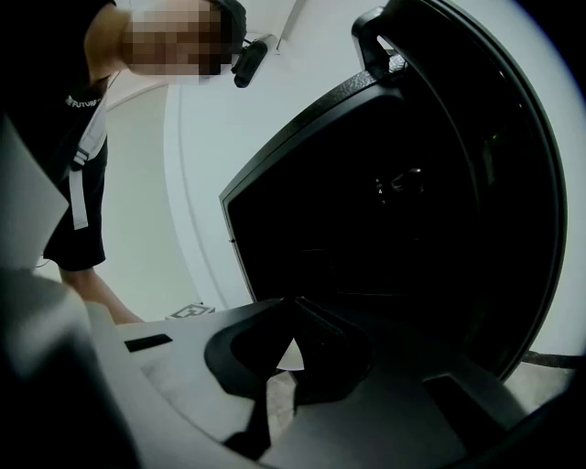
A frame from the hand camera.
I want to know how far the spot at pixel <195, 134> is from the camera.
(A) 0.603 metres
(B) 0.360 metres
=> (A) 0.603 metres
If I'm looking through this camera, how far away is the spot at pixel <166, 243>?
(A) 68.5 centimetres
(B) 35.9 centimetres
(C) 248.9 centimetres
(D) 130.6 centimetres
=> (A) 68.5 centimetres
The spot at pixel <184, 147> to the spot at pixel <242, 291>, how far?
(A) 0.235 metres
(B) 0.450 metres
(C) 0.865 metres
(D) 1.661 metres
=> (C) 0.865 metres
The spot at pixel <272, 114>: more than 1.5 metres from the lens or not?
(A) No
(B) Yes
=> (A) No
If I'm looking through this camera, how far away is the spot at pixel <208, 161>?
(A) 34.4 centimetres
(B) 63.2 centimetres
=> (B) 63.2 centimetres
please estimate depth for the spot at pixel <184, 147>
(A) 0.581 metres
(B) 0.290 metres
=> (A) 0.581 metres
